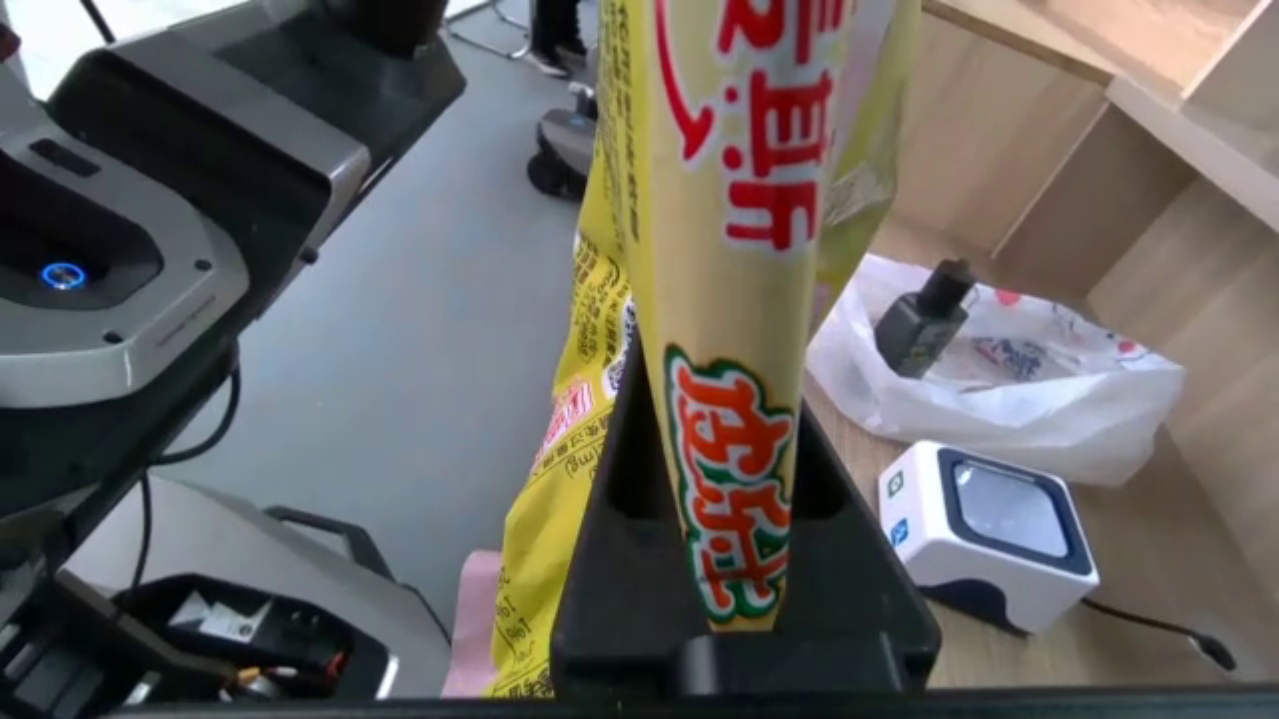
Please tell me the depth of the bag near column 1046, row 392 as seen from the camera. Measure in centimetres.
I'd estimate 54.1 centimetres.
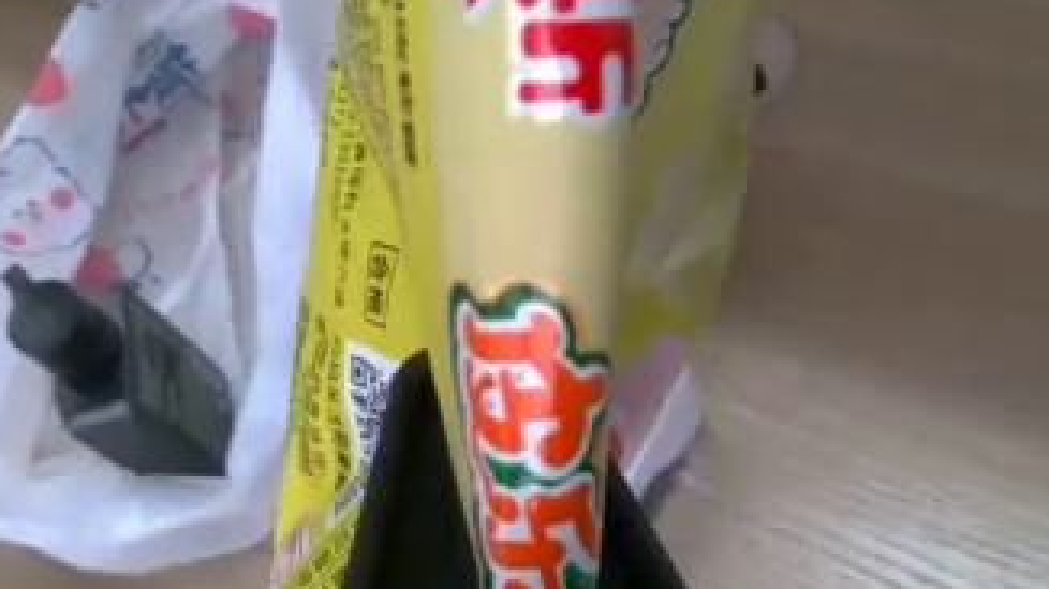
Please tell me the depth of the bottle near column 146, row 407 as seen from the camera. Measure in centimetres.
I'd estimate 43.5 centimetres.
